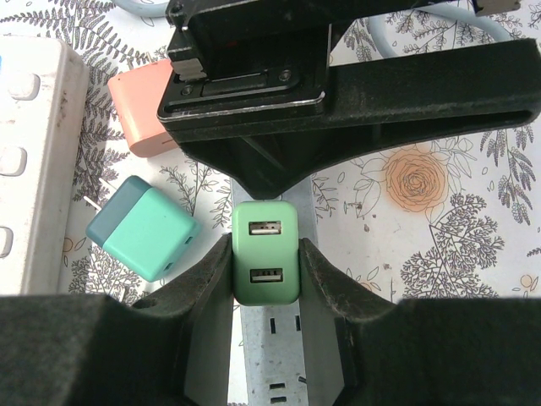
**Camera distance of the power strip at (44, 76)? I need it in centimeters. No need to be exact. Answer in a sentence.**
The power strip at (44, 76) is at a depth of 18cm.

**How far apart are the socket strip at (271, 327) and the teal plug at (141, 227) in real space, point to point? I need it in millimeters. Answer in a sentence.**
The distance from the socket strip at (271, 327) to the teal plug at (141, 227) is 84mm.

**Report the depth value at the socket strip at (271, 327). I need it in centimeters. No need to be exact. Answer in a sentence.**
The socket strip at (271, 327) has a depth from the camera of 17cm.

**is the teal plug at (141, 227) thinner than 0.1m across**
yes

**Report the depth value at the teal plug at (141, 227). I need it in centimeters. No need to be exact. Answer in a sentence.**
Along the camera's viewing axis, the teal plug at (141, 227) is 17cm out.

